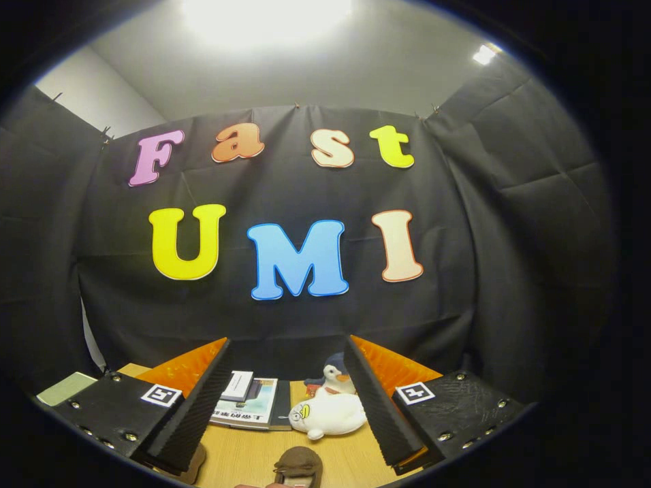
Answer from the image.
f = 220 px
Tell which is farther away: the spot at <372, 162> or the spot at <239, 218>. the spot at <372, 162>
I'd like the distance from the camera to the spot at <270, 380>. Answer in cm. No need to be exact. 55 cm
what's the real distance the spot at <372, 162> to the spot at <270, 380>
Answer in cm. No need to be exact. 104 cm
Work out how far the spot at <109, 201> is from the camera's viewpoint. Answer in cm. No need to be exact. 70 cm
Find the depth of the spot at <456, 346>. Answer in cm. No need to be exact. 72 cm
i need the depth for the spot at <166, 273>
Answer in cm. No need to be exact. 69 cm
What depth would a depth sensor at the camera report for the spot at <200, 98> (cm)? No need to be exact. 210 cm
